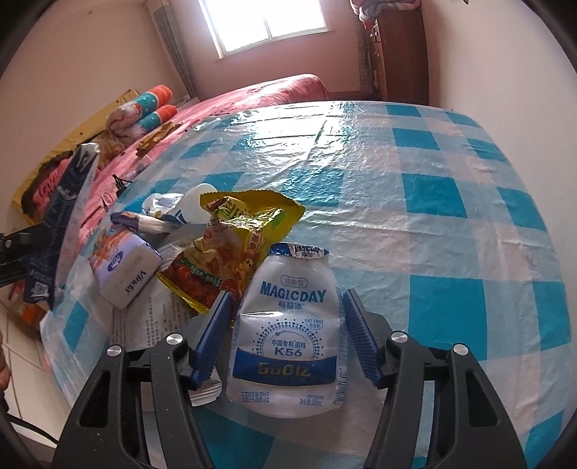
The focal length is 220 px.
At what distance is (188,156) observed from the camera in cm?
33.2

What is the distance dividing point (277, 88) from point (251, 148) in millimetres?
1011

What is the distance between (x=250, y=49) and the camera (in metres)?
1.91

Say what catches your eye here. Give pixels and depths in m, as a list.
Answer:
- MAGICDAY yogurt pouch (289, 336): 0.095 m
- tabletop (415, 173): 0.184 m

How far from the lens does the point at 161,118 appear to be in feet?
5.42

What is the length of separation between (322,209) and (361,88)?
2.56 m

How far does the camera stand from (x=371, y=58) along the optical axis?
5.312 ft

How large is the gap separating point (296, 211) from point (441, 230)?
0.11 metres

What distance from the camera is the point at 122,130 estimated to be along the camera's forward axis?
1448 mm

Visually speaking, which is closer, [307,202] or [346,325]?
[346,325]

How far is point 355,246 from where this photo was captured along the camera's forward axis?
0.15m

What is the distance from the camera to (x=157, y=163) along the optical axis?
0.34m

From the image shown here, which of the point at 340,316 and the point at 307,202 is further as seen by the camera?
the point at 307,202

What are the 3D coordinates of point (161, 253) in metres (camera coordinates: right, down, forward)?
(-0.102, 0.011, 0.154)

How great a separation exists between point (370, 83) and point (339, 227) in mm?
2527

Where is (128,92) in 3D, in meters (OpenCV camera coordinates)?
(-1.928, -1.754, 1.669)

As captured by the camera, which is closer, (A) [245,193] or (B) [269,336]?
(B) [269,336]

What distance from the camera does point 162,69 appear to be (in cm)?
198.4
